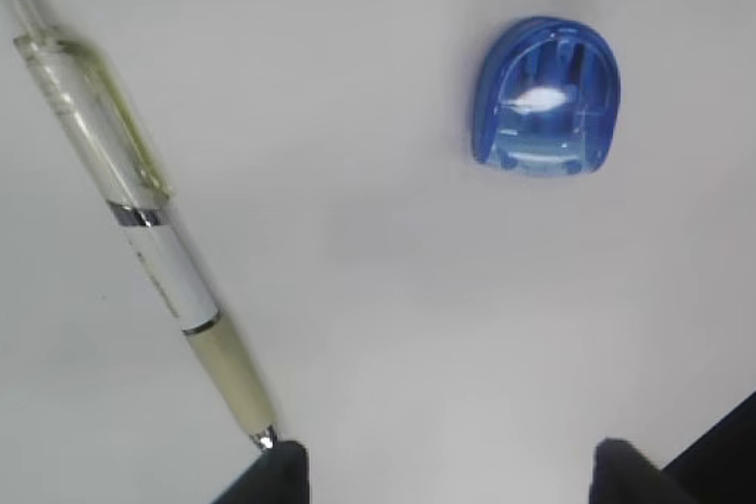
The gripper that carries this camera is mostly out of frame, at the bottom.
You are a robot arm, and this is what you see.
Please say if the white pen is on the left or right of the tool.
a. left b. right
a
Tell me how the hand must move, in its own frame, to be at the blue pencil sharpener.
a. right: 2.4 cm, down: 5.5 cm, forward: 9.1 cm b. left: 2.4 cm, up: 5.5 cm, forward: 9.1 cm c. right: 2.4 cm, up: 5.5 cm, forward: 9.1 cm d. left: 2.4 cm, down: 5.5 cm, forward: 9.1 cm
c
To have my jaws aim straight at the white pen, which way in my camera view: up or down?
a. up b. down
a
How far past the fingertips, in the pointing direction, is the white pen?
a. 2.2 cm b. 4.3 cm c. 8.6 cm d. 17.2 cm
c
